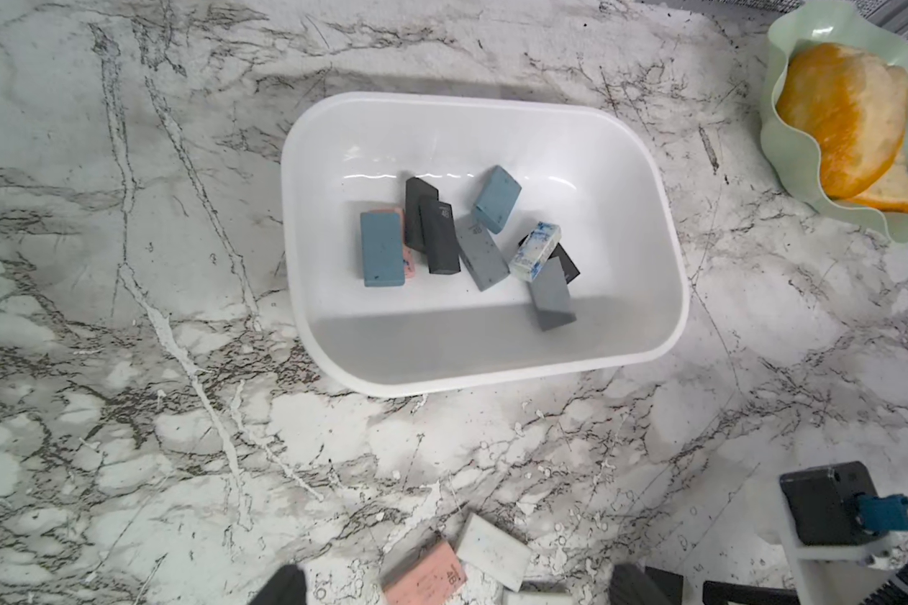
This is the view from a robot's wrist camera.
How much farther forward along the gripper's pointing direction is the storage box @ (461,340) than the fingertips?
around 0.213 m
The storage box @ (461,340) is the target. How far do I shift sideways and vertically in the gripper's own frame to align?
0.008 m to the right / 0.071 m down
